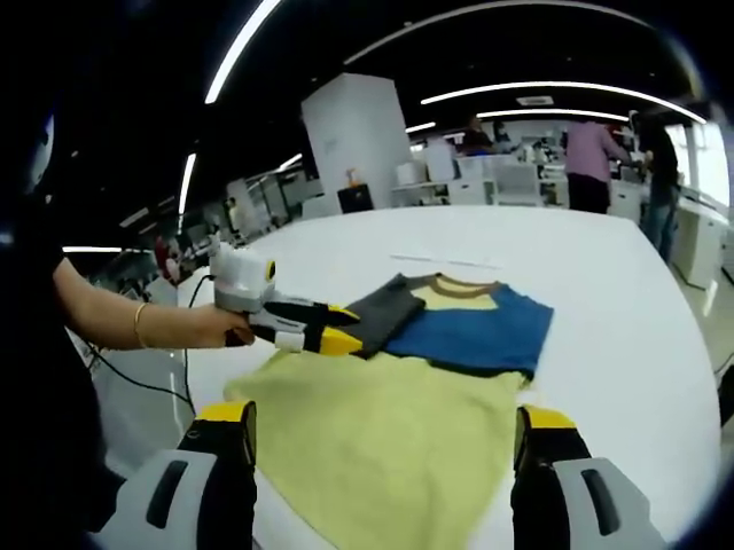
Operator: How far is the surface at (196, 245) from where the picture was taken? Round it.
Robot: about 4.00 metres
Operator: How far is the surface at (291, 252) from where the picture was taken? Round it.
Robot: about 0.99 metres
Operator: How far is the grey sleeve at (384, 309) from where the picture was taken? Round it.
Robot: about 0.41 metres
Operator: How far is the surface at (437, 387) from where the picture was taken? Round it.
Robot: about 0.25 metres
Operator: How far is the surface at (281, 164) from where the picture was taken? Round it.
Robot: about 4.53 metres
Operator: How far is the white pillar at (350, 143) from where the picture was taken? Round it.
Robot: about 2.66 metres
